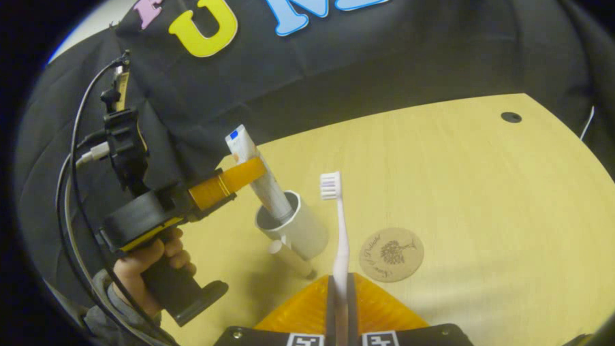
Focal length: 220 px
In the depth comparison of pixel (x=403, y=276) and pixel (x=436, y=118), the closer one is pixel (x=403, y=276).
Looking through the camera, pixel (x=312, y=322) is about 8.0 cm away.
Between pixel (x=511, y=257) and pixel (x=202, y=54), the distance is 103.2 cm.
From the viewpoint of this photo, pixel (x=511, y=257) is 16.0 cm away.
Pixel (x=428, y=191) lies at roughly 31.2 cm from the camera.
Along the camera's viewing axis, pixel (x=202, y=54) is 64.8 cm out.
